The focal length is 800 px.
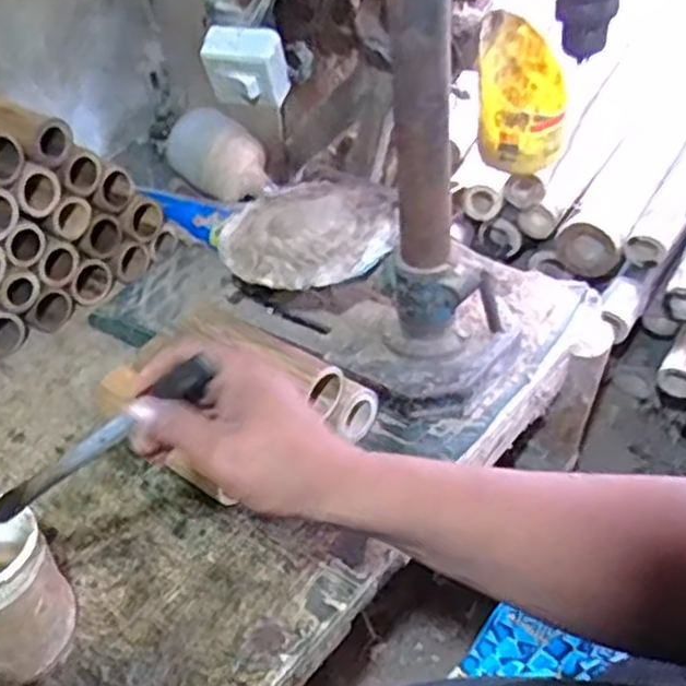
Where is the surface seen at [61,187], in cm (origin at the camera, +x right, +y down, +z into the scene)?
(-30.9, -16.8, 87.3)

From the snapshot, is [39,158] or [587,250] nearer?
[39,158]

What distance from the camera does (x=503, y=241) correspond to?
1.08 meters

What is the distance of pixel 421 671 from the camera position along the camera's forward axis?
1126mm

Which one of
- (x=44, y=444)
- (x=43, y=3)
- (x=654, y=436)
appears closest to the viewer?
(x=44, y=444)

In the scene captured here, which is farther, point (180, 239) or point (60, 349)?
point (180, 239)

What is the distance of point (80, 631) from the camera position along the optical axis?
60.8cm

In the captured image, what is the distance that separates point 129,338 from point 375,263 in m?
0.33

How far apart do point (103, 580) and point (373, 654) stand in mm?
599

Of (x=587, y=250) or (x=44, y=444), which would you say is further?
(x=587, y=250)

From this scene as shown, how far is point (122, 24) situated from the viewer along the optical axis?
3.512ft

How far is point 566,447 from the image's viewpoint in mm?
940

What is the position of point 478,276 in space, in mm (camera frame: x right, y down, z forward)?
(123, -58, 755)

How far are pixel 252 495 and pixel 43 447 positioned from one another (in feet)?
1.46

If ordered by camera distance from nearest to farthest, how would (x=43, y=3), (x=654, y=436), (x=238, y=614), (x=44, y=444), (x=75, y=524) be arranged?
1. (x=238, y=614)
2. (x=75, y=524)
3. (x=44, y=444)
4. (x=43, y=3)
5. (x=654, y=436)

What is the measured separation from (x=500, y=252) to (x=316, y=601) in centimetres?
61.8

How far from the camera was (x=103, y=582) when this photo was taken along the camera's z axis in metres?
0.64

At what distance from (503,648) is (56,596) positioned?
14.36 inches

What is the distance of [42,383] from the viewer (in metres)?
0.85

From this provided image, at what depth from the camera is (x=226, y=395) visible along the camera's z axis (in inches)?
16.73

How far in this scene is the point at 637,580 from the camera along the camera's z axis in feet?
1.35

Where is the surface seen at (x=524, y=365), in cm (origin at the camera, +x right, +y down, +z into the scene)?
(18.0, 2.5, 81.9)

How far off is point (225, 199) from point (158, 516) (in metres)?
0.54
